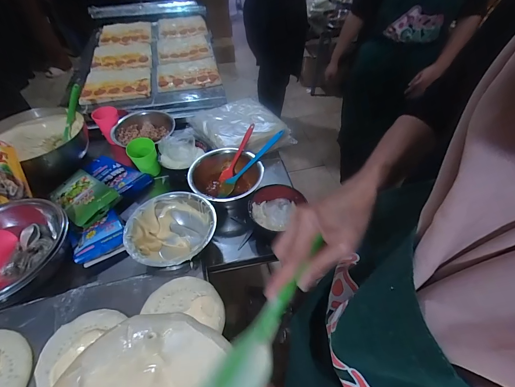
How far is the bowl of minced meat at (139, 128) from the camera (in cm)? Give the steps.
Edge pixels: (110, 132), (175, 125)
Physical size ≈ 21.4 cm
Size in pixels = √((175 - 110)² + (132 - 125)²) = 65 px
Focal length ≈ 270 px
Distance = focal length × physical size / size in pixels = 270 × 21.4 / 65 = 88.9 cm
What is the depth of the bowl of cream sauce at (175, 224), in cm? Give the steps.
Edge pixels: (123, 229), (215, 229)
Physical size ≈ 21.3 cm
Size in pixels = 215 - 123 = 92 px
Distance = focal length × physical size / size in pixels = 270 × 21.3 / 92 = 62.5 cm
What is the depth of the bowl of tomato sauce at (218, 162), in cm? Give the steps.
Edge pixels: (187, 175), (263, 175)
Physical size ≈ 20.9 cm
Size in pixels = 263 - 187 = 76 px
Distance = focal length × physical size / size in pixels = 270 × 20.9 / 76 = 74.2 cm
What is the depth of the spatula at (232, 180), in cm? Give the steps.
Edge pixels: (281, 130), (220, 197)
Physical size ≈ 24.8 cm
Size in pixels = √((281 - 220)² + (197 - 130)²) = 91 px
Distance = focal length × physical size / size in pixels = 270 × 24.8 / 91 = 73.6 cm
